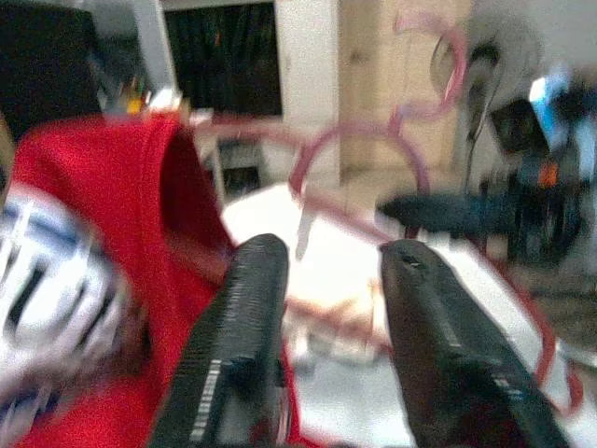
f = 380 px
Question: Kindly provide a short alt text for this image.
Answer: Blurred gripper view of a room with red fabric and a curved frame.

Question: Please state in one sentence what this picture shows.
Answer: The picture shows a blurred indoor view past two dark gripper fingers, with red fabric on the left, a pale surface ahead and a curved pinkish-red frame around it.

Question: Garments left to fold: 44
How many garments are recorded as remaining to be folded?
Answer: 44 garments

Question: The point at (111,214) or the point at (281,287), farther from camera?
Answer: I'd go with the point at (111,214).

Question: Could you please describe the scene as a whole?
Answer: Two dark gripper fingers extend into a blurry indoor scene, with bright red material and a white-and-dark patterned item on the left. Beyond them lie a pale surface and a pinkish-red tubular frame with curved loops, while a dark mechanical-looking object stands on the right. A light-coloured door, a dark opening and a fan are visible in the background.

